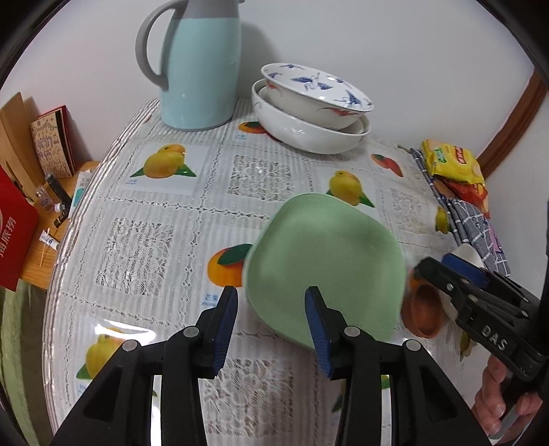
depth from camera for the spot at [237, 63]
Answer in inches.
About 9.0 inches

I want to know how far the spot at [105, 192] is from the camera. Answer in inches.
About 7.7 inches

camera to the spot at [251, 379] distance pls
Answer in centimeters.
About 14.9 centimeters

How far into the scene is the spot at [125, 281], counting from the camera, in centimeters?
About 16.1 centimeters

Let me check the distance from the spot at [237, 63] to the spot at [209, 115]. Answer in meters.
About 0.093 meters

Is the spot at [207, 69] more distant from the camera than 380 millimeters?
No

